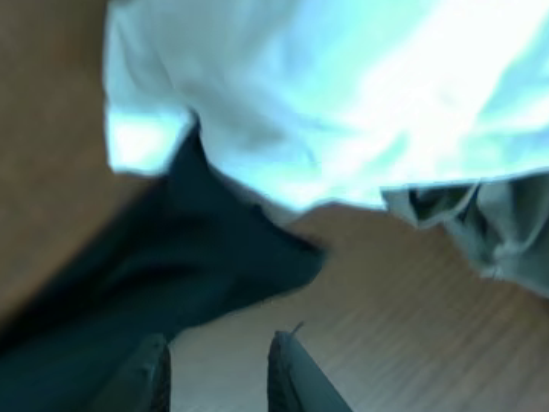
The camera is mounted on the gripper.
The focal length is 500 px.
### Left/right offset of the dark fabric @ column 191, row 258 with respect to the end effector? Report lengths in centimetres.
Left by 1.5 cm.

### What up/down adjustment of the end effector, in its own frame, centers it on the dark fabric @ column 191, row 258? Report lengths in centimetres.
Down by 6.2 cm.

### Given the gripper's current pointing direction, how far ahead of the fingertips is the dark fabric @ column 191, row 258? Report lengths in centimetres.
13.8 cm.

